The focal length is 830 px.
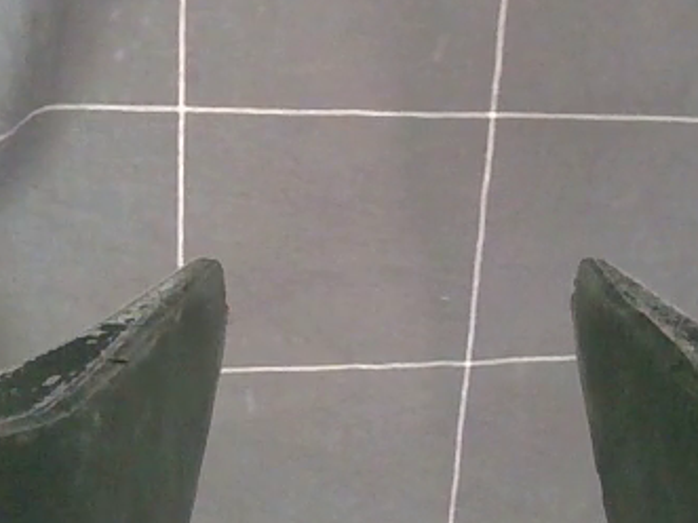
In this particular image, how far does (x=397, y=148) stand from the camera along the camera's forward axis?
0.842 feet

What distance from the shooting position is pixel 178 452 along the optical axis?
12.2 centimetres

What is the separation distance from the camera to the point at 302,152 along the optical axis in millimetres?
254

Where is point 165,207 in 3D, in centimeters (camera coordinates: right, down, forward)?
(-5.6, -1.7, 25.6)

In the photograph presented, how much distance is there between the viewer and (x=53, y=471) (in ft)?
0.263

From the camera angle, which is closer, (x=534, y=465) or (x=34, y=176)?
(x=34, y=176)

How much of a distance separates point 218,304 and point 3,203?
13.3 centimetres

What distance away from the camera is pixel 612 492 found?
0.408ft

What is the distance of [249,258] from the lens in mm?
264

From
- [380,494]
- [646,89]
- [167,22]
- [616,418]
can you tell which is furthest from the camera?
[380,494]

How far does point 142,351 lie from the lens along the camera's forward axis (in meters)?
0.104

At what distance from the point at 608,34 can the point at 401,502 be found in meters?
0.177

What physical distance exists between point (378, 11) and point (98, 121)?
89 millimetres

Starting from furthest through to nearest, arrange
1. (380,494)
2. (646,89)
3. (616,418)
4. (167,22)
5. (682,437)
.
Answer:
(380,494)
(646,89)
(167,22)
(616,418)
(682,437)

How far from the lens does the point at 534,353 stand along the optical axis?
28.7 centimetres

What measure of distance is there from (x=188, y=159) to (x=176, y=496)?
0.483ft

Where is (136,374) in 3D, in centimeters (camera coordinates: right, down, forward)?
(-2.5, 1.3, 10.2)

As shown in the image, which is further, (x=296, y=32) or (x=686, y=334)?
(x=296, y=32)

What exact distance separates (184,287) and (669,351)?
2.78 inches

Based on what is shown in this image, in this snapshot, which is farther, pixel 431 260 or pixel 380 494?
pixel 380 494

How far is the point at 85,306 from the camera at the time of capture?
0.867ft

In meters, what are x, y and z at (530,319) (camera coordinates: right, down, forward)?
(0.062, 0.020, 0.283)
